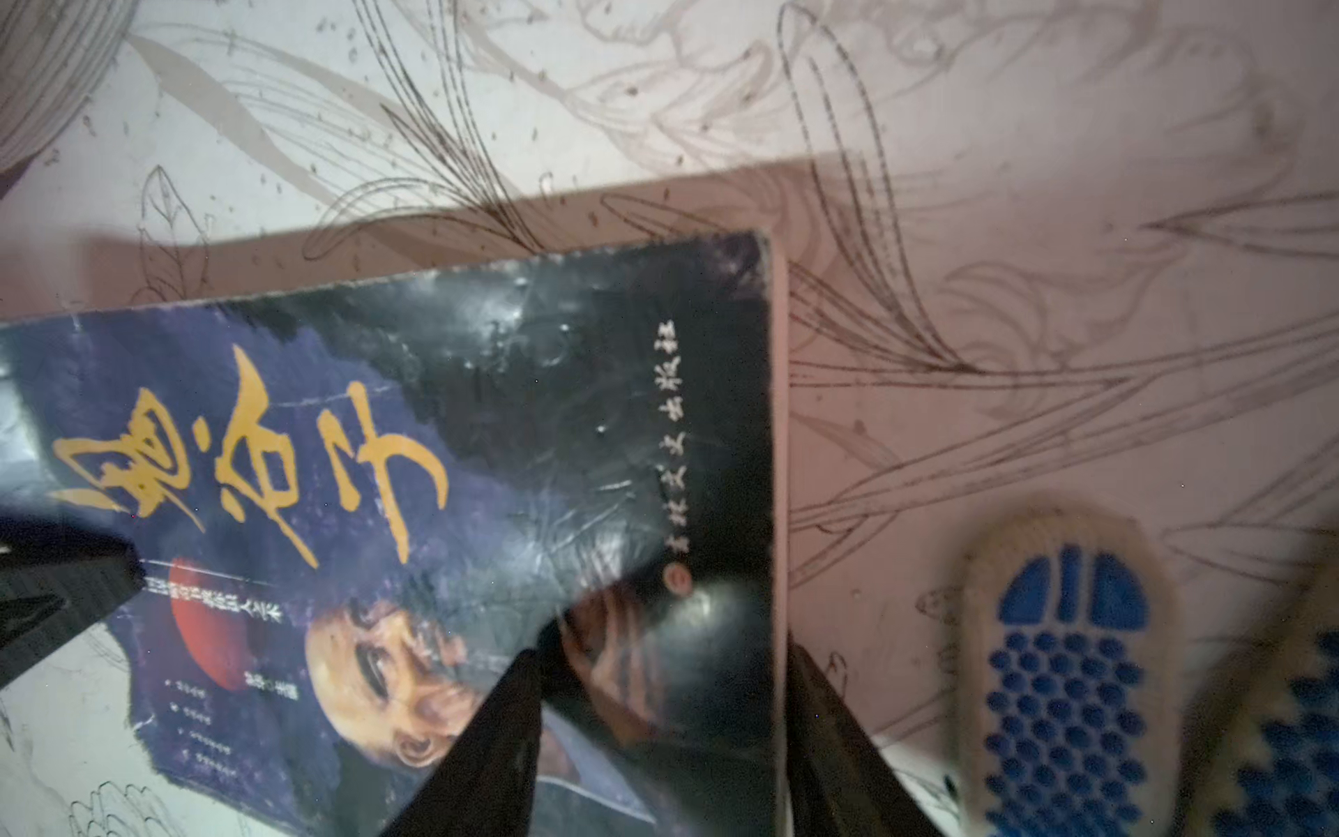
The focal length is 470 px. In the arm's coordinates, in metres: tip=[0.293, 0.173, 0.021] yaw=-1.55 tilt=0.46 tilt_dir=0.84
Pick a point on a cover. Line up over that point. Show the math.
Cover: at (415, 475)
Where the gripper would land: (651, 677)
Gap right in the picture ≈ -0.049 m
Gap up in the picture ≈ 0.036 m
Picture right, in the arm's axes = (cos(yaw), sin(yaw)) = (cos(-1.55), sin(-1.55)) = (0.021, -1.000)
Picture up, in the arm's axes = (-sin(yaw), cos(yaw)) = (1.000, 0.021)
Move = gap right × picture right + gap up × picture up = -0.049 × (0.021, -1.000) + 0.036 × (1.000, 0.021) = (0.035, 0.050) m
Target = tip + move = (0.293, 0.173) + (0.035, 0.050) = (0.328, 0.223) m
Distance to move = √(0.035² + 0.050²) = 0.061 m
Lined up to begin with (within 0.02 m)? 0.061 ≥ 0.02, so no
